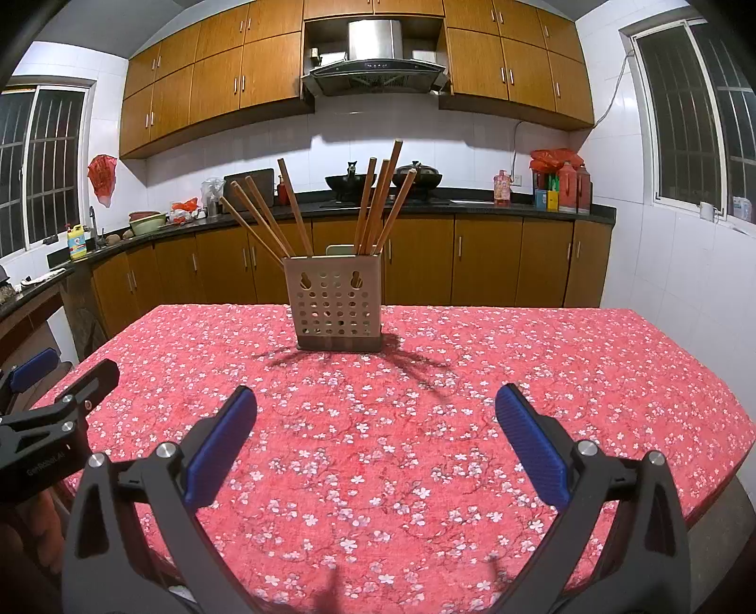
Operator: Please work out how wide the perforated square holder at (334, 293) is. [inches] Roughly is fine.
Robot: 5 in
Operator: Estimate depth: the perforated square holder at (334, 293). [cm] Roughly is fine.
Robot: 39 cm
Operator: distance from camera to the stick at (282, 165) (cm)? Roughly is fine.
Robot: 29 cm
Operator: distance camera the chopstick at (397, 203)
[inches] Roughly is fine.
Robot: 12 in
